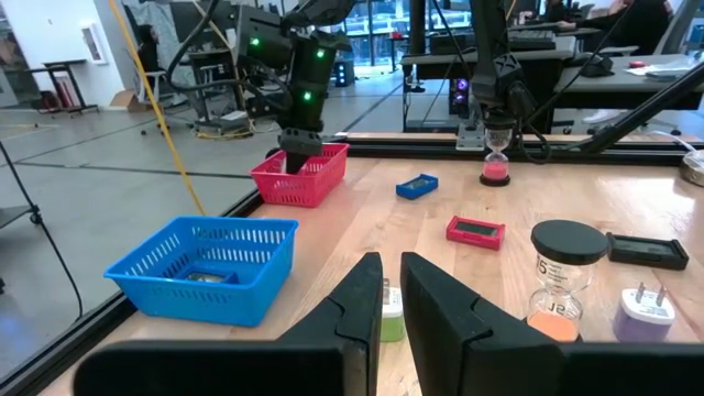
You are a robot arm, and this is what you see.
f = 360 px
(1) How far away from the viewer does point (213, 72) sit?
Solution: Approx. 143.4 in.
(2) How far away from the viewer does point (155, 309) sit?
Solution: Approx. 13.1 in.
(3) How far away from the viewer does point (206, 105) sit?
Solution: Approx. 151.3 in.
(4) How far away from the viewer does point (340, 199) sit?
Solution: Approx. 21.7 in.
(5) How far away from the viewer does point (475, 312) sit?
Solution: Approx. 2.7 in.
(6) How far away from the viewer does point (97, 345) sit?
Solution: Approx. 12.6 in.
